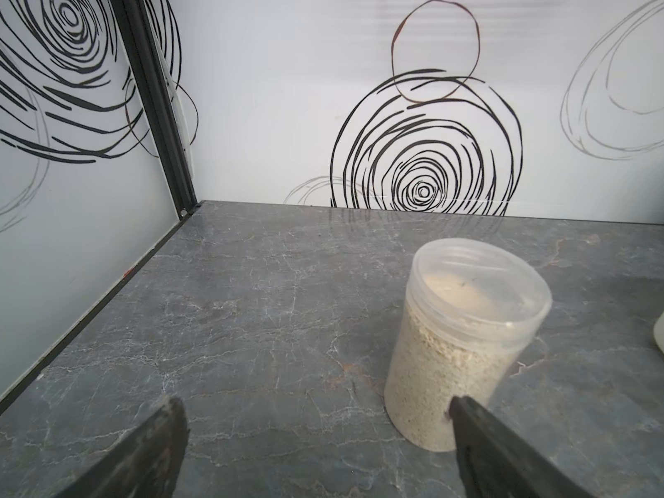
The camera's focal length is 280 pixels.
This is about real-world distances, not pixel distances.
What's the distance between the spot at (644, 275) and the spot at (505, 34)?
Looks like 13 inches.
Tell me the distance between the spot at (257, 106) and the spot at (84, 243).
approx 12 inches
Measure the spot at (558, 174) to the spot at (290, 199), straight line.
Close to 18 inches.
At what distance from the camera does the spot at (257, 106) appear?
The camera is 18 inches from the spot at (257, 106).
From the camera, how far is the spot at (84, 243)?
The spot at (84, 243) sits about 13 inches away.
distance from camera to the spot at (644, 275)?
I'd say 14 inches.
